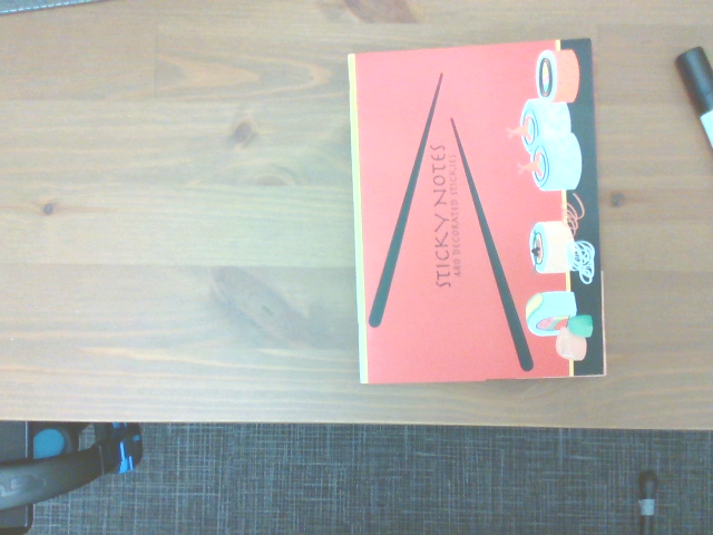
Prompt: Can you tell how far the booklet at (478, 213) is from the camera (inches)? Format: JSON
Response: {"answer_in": 14.2}

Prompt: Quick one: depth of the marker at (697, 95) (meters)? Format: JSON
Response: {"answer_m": 0.358}

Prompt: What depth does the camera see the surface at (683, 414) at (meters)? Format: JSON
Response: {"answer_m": 0.363}

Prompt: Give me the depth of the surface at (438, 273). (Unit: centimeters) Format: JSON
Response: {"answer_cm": 35.9}

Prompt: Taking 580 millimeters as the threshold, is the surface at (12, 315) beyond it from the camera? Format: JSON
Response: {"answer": false}

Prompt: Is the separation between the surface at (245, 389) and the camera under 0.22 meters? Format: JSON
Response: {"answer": false}

